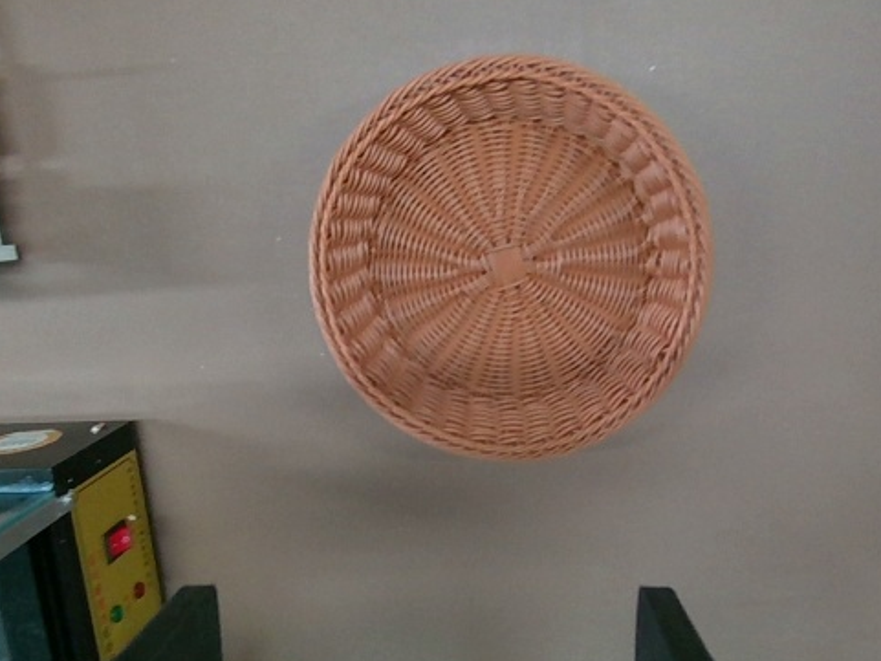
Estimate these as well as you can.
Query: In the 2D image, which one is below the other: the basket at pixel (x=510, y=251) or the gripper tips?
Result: the gripper tips
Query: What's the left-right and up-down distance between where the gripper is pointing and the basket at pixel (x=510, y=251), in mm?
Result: 33 millimeters right; 78 millimeters up
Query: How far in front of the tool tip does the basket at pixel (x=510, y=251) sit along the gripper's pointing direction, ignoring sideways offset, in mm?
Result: 411 millimeters
